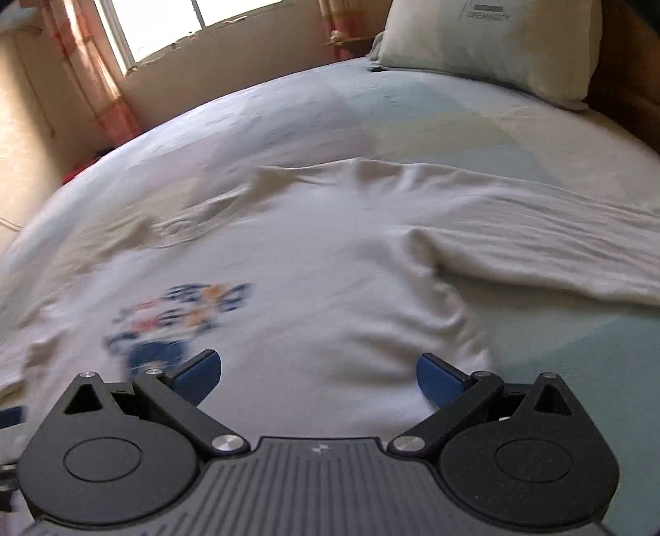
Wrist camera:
Quick one: depth of the surface at (x=212, y=415) in cm? Digits only.
Answer:
15.9
Which is nearer in depth, the surface at (x=332, y=224) or the surface at (x=463, y=69)?
Answer:
surface at (x=332, y=224)
What's the z-distance of the surface at (x=259, y=518) from the camera in cm? Digits only.
Answer:
3.9
Depth estimate for the surface at (x=135, y=249), please. [cm] Digits only.
Answer:
32.9
nearer the camera? the surface at (x=554, y=177) or the surface at (x=398, y=302)
Answer:
surface at (x=398, y=302)
How far is the surface at (x=212, y=415) from the surface at (x=332, y=224) in cm? Digits only.
Answer:
17.0
